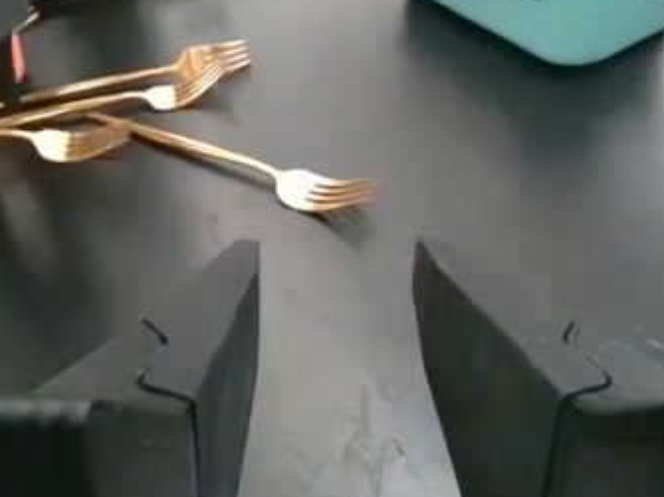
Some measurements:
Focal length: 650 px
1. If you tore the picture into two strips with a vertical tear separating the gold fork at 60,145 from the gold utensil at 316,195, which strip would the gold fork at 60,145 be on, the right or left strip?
left
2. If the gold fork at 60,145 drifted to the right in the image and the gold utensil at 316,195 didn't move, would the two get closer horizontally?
yes
